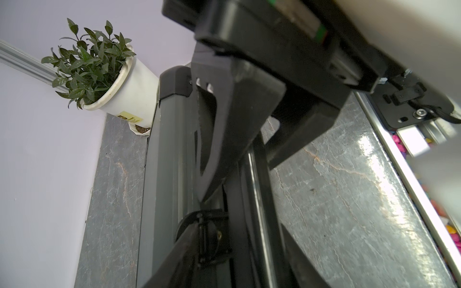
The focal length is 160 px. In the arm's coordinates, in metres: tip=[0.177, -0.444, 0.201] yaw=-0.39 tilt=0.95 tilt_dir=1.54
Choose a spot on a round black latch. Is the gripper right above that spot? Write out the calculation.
Round black latch: pixel (207, 237)
Spot straight below the gripper: (232, 233)
Gap right in the image ≈ -0.006 m
Gap up in the image ≈ 0.000 m
Image right, in the arm's axes = (cos(yaw), sin(yaw)) = (cos(-0.39), sin(-0.39)) = (0.925, -0.380)
Image up, in the arm's axes = (-sin(yaw), cos(yaw)) = (0.380, 0.925)
Move = gap right × image right + gap up × image up = -0.006 × (0.925, -0.380) + 0.000 × (0.380, 0.925) = (-0.006, 0.002) m
Goal = tip + move = (0.177, -0.444) + (-0.006, 0.002) = (0.171, -0.442) m
Length of the move = √((-0.006)² + 0.002²) = 0.006 m
Lined up (within 0.02 m)? 0.006 < 0.02, so yes
